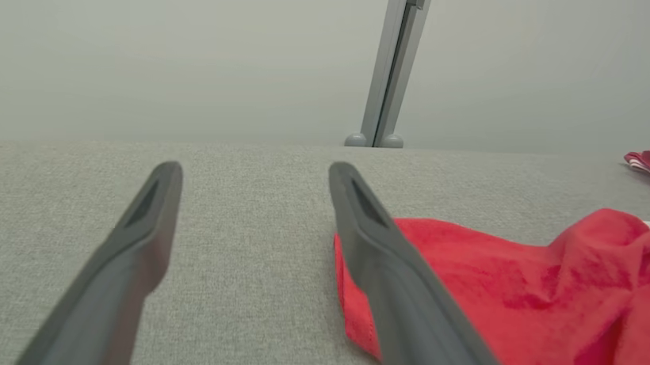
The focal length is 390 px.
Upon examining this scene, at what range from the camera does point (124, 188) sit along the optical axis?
306 mm

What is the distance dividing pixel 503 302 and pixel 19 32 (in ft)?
2.375

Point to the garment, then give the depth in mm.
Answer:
(552, 302), 232 mm

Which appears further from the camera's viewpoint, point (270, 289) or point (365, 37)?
point (365, 37)

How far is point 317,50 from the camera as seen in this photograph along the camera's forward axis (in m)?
0.637

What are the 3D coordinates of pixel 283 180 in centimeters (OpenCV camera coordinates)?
(-3.8, -0.1, 34.7)

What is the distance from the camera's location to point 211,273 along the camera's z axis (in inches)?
9.55

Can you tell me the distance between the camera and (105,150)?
36.5 cm

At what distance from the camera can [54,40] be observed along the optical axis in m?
0.551

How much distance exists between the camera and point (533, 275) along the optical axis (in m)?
0.245

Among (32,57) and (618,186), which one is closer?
(618,186)

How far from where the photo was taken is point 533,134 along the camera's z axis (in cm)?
81.1

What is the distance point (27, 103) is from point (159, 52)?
261mm

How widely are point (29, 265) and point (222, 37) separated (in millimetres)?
473

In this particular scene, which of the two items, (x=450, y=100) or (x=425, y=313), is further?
(x=450, y=100)

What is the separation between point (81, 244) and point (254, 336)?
0.136 metres

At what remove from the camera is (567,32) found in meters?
0.697

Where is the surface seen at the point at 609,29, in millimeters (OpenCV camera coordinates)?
(486, -264, 706)
